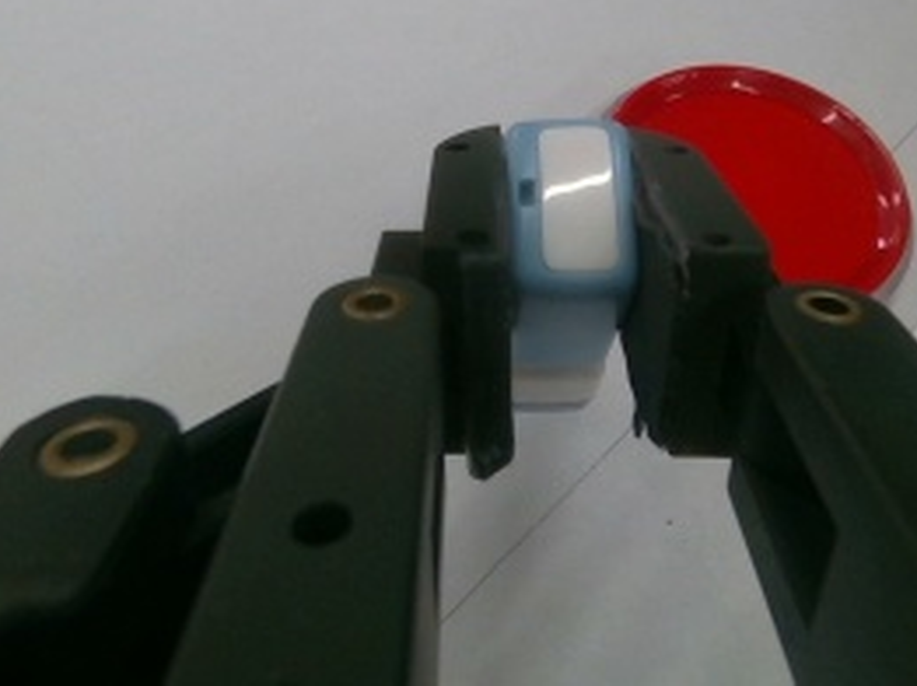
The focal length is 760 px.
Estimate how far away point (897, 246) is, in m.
0.173
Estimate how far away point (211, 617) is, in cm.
4.6
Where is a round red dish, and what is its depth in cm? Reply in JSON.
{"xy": [799, 155], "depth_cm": 18.8}
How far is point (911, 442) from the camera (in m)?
0.060
